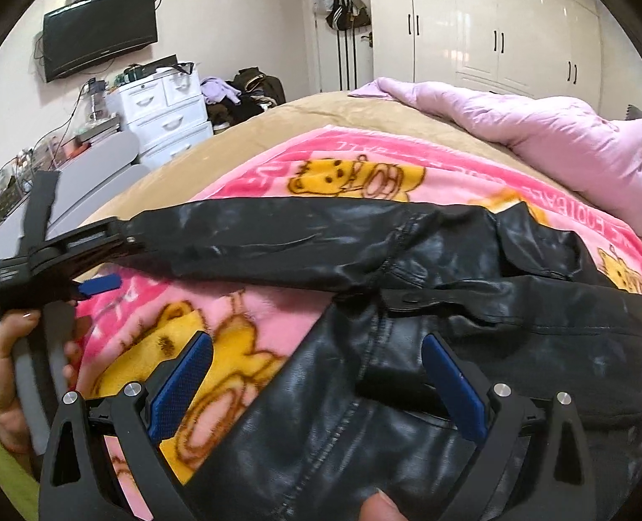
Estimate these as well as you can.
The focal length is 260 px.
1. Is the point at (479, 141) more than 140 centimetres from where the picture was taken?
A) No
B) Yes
A) No
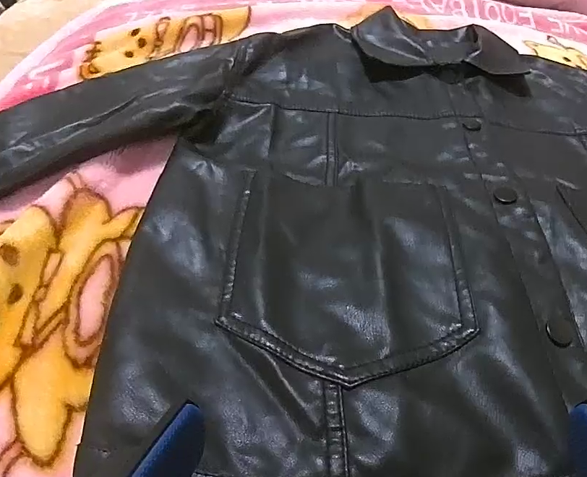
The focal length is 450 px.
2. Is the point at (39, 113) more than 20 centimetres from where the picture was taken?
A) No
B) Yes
B) Yes
